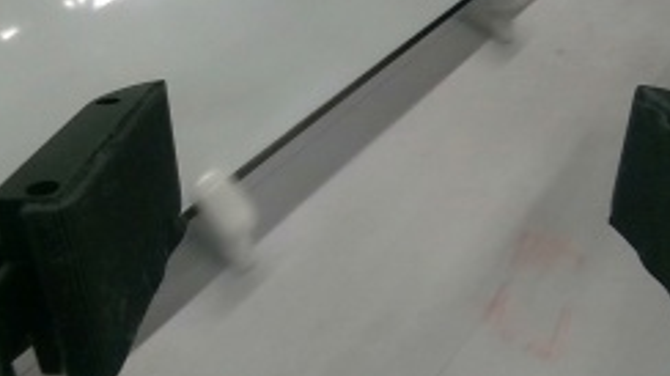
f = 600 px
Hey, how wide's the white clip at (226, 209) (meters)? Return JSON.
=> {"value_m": 0.017}
